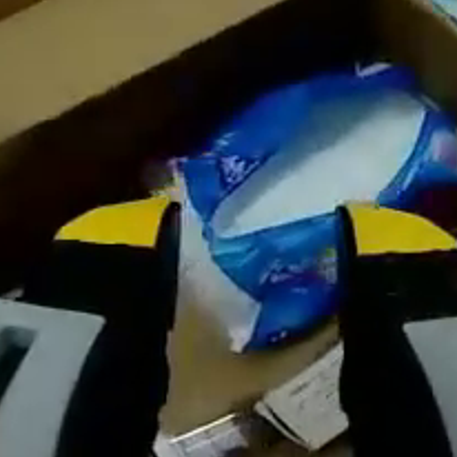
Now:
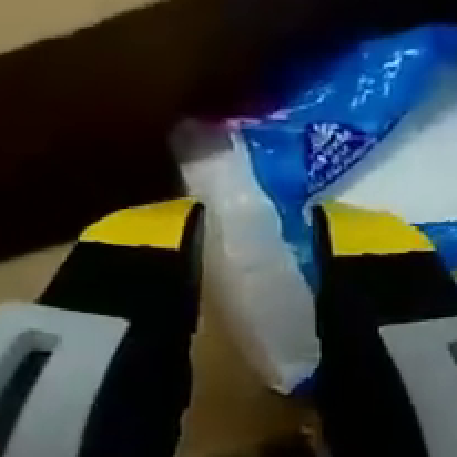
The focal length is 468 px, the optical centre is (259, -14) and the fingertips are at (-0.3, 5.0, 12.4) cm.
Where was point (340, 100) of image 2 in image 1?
[246, 138]
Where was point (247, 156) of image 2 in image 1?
[184, 183]
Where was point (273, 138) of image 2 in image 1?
[198, 169]
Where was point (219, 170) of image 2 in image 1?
[172, 193]
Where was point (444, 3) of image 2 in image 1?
[331, 52]
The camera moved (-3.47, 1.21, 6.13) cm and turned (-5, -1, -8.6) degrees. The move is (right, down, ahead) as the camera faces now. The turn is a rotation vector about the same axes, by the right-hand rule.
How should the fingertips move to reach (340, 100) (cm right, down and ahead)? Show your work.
Match in image 1: (246, 138)
Lens distortion: small
Corrected for the turn = (246, 138) rotated by (5, 1, 8.6) degrees = (235, 91)
Shift in x = 235 - 340 = -105 px
Pixels from centre = 235 - 259 = -24 px
Depth = (focal length * move right - pixels from centre * move ahead) / shift = (468 * (-3.47) - (-24) * 6.13) / (-105) = (-1623.96 - (-147.12)) / (-105) = -1476.84 / (-105) = 14.1 cm
Right of the camera = (x - centre x) * depth / focal length = (340 - 259) * 14.1 / 468 = 2.4 cm
Down from the camera = (y - centre y) * depth / focal length = (100 - (-14)) * 14.1 / 468 = 3.4 cm
Offset = (right, down, depth) - fingertips = (2.4, 3.4, 14.1) - (-0.3, 5.0, 12.4) = (2.7, -1.6, 1.7) cm
Between the fingers? no
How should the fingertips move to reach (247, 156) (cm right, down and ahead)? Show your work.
Match in image 1: (184, 183)
Lens distortion: too large to triangulate
Depth ≈ 13.1 cm
Right of the camera ≈ -0.4 cm
Down from the camera ≈ 5.0 cm
Offset = (right, down, depth) - fingertips = (-0.4, 5.0, 13.1) - (-0.3, 5.0, 12.4) = (-0.1, 0.0, 0.7) cm
Between the fingers? maybe
